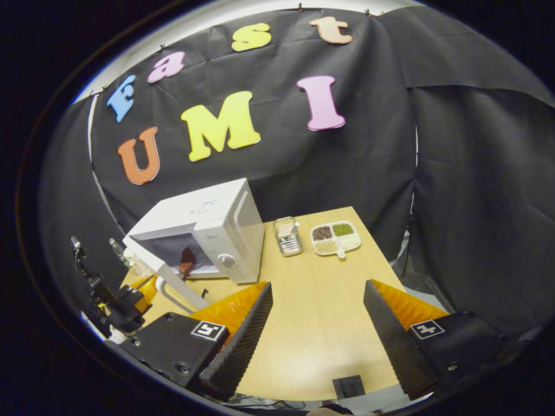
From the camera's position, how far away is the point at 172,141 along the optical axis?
751 millimetres

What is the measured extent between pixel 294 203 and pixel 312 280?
481 mm

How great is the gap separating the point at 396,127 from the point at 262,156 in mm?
644

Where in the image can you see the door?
(167,279)

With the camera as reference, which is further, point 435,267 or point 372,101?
point 435,267

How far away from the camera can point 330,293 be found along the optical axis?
421 millimetres

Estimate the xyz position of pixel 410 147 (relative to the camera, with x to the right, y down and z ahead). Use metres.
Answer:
(0.631, -0.353, 0.682)

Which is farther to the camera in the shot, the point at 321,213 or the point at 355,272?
the point at 321,213

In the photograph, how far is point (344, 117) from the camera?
665 millimetres

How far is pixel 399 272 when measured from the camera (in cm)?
112.4

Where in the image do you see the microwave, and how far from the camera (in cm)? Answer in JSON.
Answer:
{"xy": [210, 223], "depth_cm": 40.8}

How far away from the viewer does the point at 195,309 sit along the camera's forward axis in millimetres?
450

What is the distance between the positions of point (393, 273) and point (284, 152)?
66.9 cm

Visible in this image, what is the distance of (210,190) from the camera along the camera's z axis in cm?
61.5

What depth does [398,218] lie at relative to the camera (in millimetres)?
908

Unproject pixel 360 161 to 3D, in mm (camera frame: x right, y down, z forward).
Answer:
(370, -246, 758)

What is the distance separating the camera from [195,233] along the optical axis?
1.332 ft

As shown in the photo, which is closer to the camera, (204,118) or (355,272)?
(355,272)

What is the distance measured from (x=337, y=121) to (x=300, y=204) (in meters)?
0.474

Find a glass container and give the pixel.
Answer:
(288, 235)
